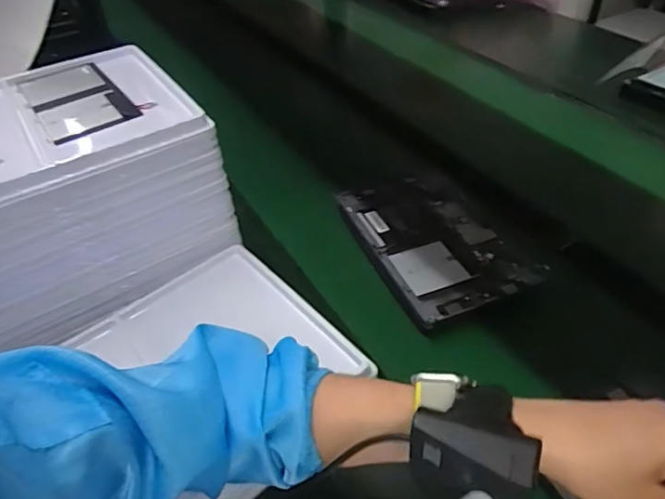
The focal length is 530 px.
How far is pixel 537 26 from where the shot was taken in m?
1.354

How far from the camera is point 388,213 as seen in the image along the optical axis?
70.3 centimetres

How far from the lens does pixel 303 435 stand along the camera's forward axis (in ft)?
1.125

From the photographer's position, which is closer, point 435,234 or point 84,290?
point 84,290

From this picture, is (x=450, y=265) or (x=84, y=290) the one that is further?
(x=450, y=265)

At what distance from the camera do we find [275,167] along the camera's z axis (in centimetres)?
81.7

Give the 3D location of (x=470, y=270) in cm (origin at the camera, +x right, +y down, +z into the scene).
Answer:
(16.1, 2.5, 61.8)

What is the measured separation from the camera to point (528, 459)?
11.06 inches

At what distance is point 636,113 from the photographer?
922 millimetres

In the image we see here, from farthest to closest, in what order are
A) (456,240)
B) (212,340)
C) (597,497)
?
(456,240), (212,340), (597,497)

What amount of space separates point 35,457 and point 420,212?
523 millimetres

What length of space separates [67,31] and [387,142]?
0.815 m

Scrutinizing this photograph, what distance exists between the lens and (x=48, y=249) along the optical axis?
519 mm

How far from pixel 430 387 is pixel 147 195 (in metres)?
0.351

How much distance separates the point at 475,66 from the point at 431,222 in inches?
22.50

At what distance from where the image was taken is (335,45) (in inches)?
52.13

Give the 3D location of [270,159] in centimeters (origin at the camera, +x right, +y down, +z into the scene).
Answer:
(-9.6, -14.0, 82.2)

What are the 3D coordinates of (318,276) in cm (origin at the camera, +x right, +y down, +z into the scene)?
(-2.1, 3.9, 78.2)

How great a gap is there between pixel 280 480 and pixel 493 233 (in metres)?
0.419

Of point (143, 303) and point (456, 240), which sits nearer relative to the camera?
point (143, 303)

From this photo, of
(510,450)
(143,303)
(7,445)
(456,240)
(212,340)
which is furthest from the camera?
(456,240)

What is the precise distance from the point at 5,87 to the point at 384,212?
1.563 ft

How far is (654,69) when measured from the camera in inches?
37.56
